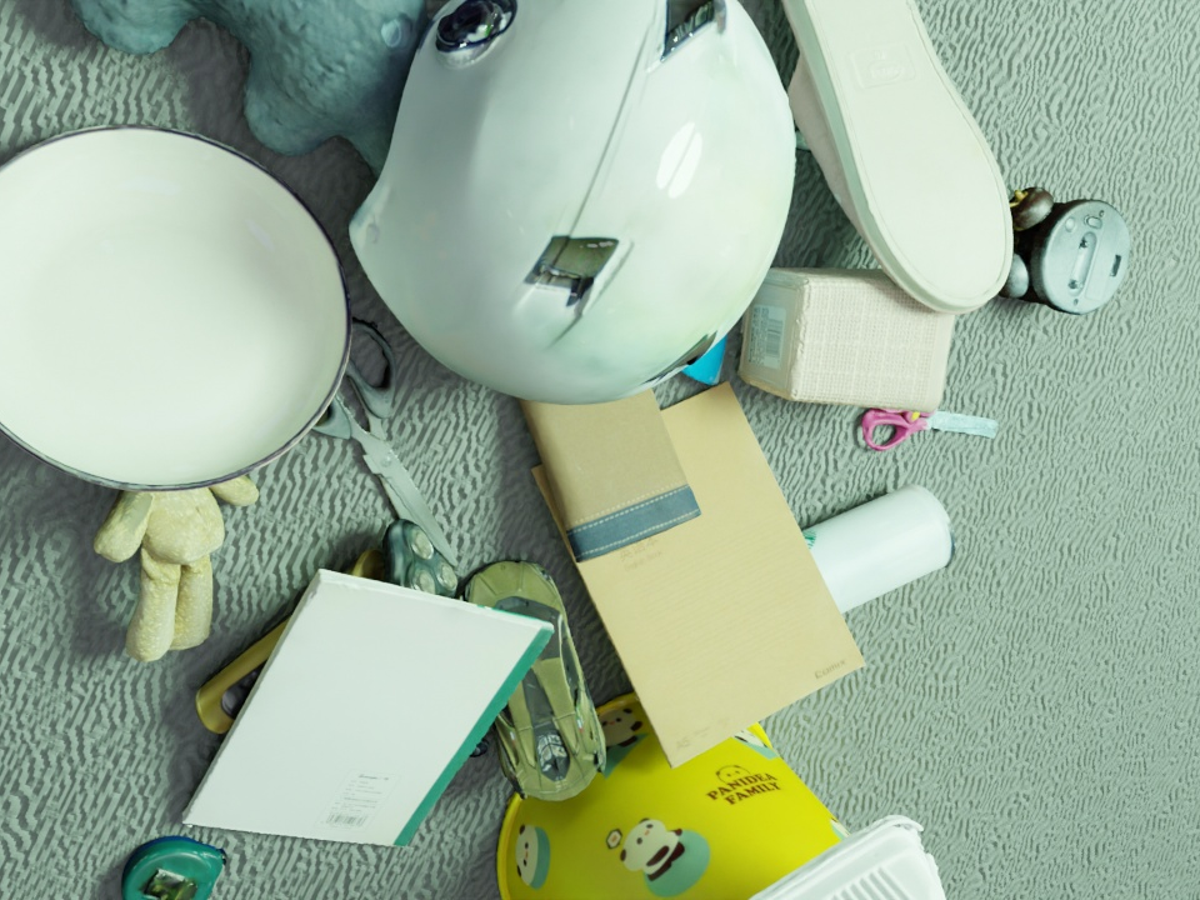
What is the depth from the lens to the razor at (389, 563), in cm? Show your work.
Edges: (196, 702), (444, 555)
Physical span parallel to the image plane ≈ 17.1 cm
Apparent span = √((444 - 196)² + (702 - 555)²) = 288 px
Focal length ≈ 1150 px
Depth = focal length × physical span / apparent span = 1150 × 17.1 / 288 = 68.3 cm
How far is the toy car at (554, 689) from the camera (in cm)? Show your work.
Edges: (509, 560), (564, 800)
Physical span parallel to the image plane ≈ 15.9 cm
Apparent span = √((564 - 509)² + (800 - 560)²) = 246 px
Depth = focal length × physical span / apparent span = 1150 × 15.9 / 246 = 74.3 cm
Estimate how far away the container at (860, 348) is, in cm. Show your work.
Edges: (742, 329), (950, 346)
Physical span parallel to the image plane ≈ 13.8 cm
Apparent span = √((950 - 742)² + (346 - 329)²) = 209 px
Depth = focal length × physical span / apparent span = 1150 × 13.8 / 209 = 75.9 cm
